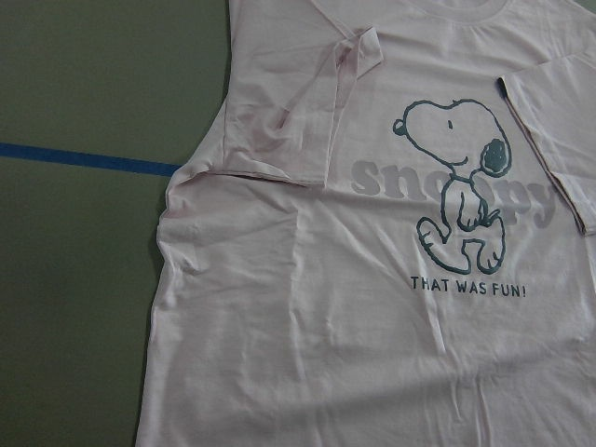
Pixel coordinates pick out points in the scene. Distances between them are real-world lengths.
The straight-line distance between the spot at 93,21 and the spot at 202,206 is 17 centimeters.
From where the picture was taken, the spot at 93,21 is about 34 centimeters away.
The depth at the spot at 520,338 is 36 centimeters.
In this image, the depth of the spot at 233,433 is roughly 29 centimeters.
